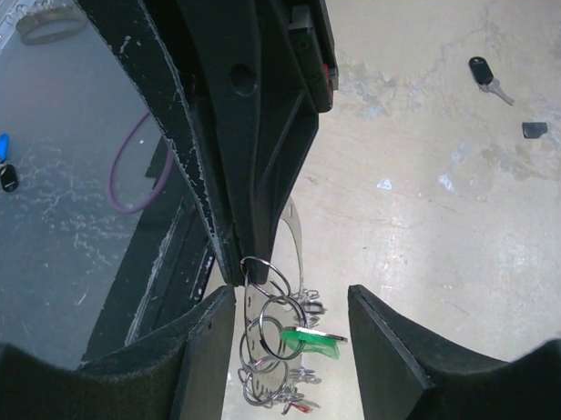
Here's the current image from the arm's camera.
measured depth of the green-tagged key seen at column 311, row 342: 14.7 cm
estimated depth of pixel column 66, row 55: 67.9 cm
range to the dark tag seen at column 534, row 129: 45.9 cm
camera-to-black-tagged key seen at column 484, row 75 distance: 50.0 cm
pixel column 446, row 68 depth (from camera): 52.3 cm
